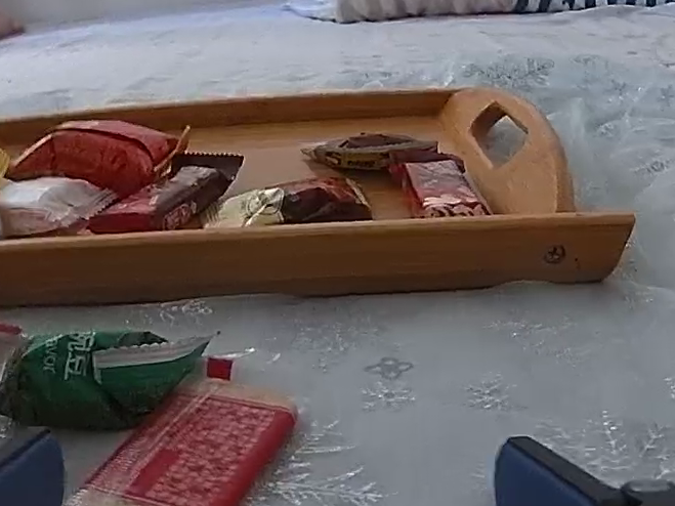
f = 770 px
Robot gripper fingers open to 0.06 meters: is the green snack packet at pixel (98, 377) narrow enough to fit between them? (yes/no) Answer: Yes
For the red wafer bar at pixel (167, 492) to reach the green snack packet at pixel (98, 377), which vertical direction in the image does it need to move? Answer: Up
